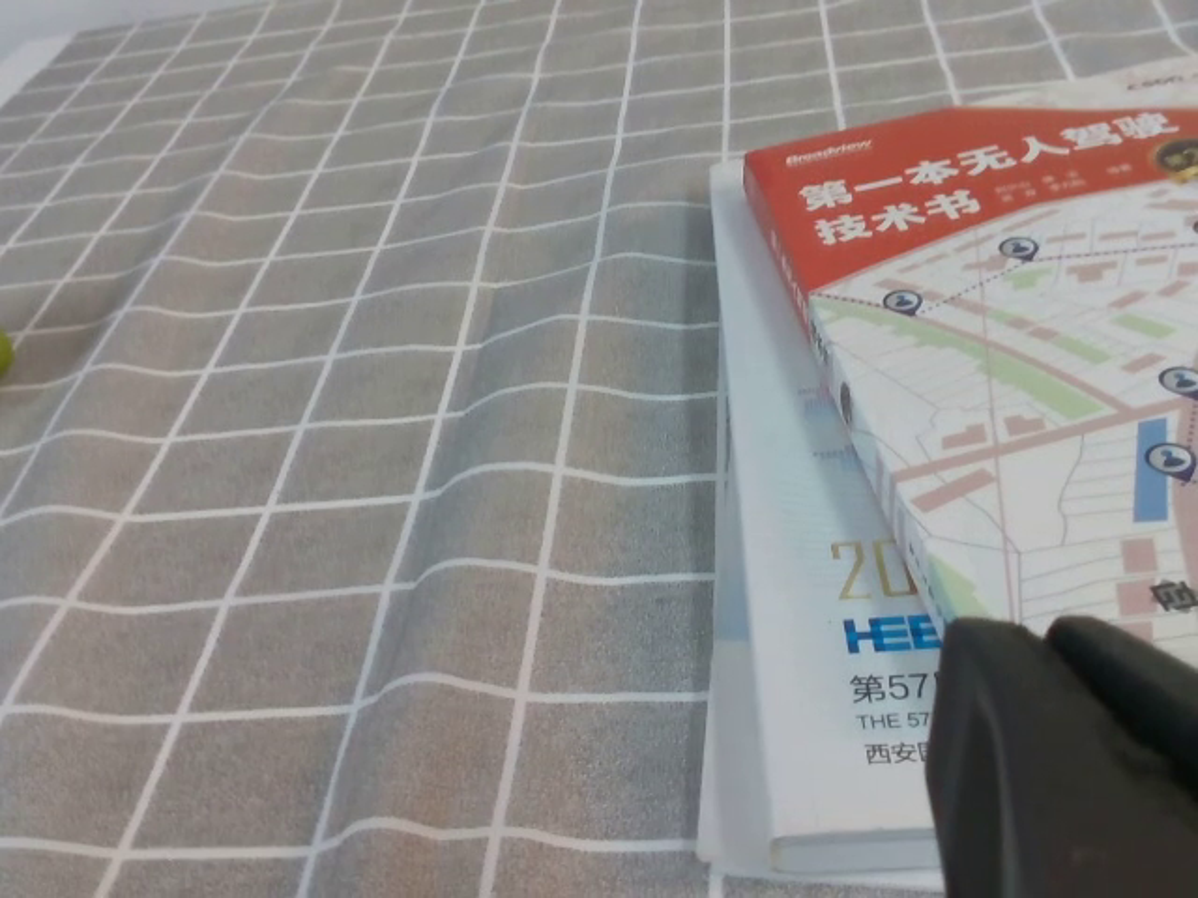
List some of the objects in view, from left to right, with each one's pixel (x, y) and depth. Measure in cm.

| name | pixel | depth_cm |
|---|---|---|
| light blue book | [826, 659] | 26.0 |
| red and white book | [996, 302] | 31.8 |

